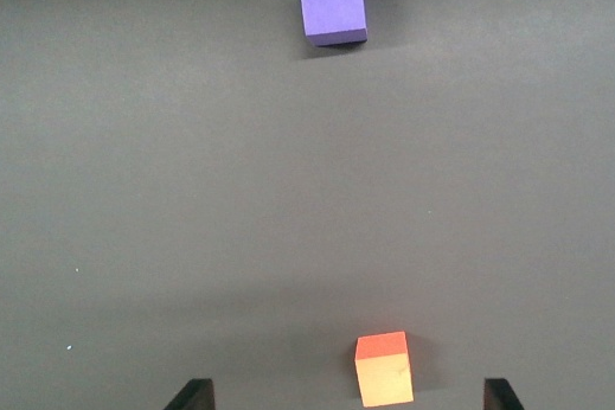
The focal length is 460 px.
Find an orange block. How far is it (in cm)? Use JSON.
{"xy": [383, 369], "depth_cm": 54.0}
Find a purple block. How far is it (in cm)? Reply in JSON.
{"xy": [333, 4], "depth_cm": 45.7}
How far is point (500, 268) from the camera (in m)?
0.567
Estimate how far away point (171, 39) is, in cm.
52.2
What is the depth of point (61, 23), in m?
0.522
